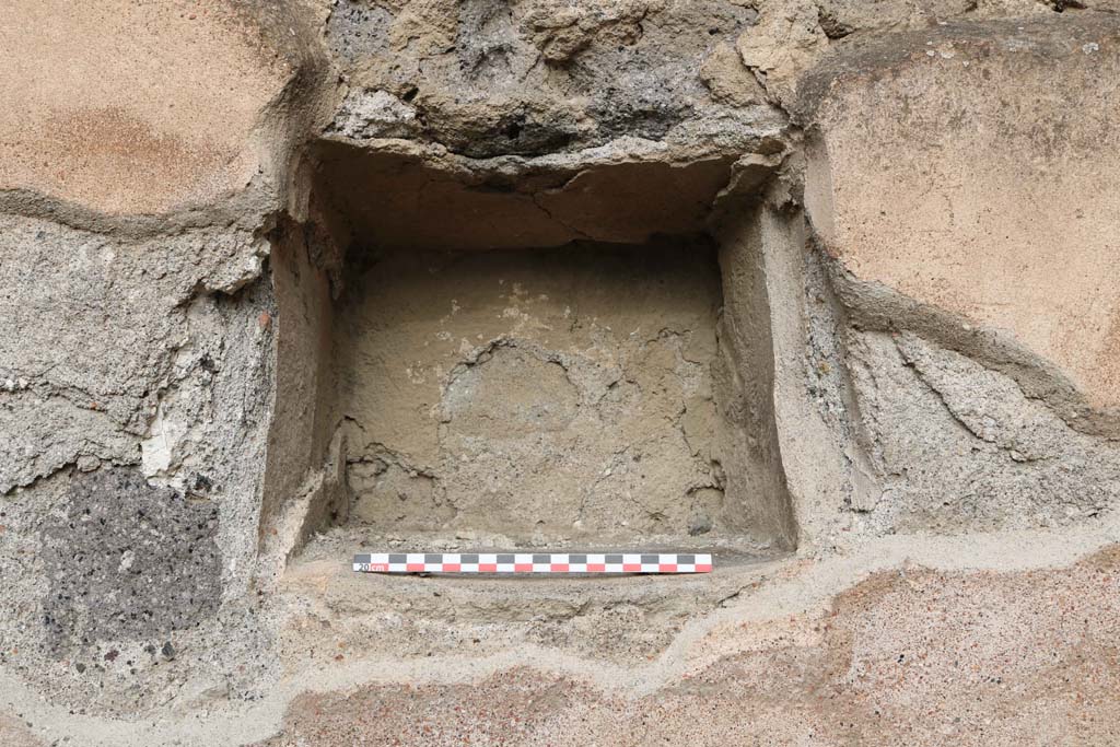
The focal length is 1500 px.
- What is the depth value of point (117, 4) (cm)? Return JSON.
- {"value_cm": 78.6}
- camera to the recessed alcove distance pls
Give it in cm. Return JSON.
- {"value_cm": 93.1}
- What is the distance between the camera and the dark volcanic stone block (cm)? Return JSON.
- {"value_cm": 77.5}
